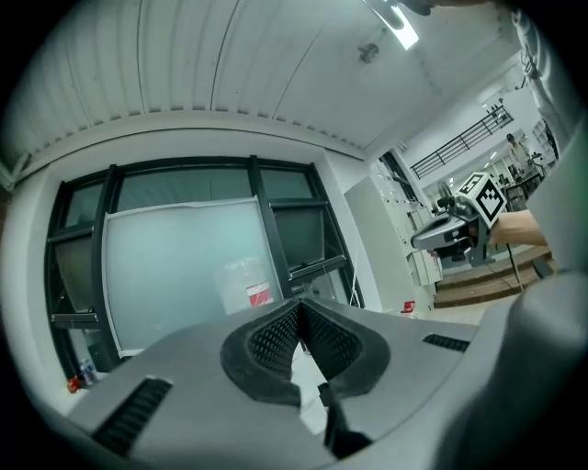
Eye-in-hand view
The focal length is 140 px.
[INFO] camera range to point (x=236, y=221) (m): 1.29
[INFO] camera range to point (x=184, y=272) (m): 0.94
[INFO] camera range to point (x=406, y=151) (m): 5.11
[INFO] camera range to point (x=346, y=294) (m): 1.72
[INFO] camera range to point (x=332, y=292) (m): 1.76
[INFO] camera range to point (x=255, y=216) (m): 1.41
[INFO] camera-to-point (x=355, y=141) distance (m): 2.10
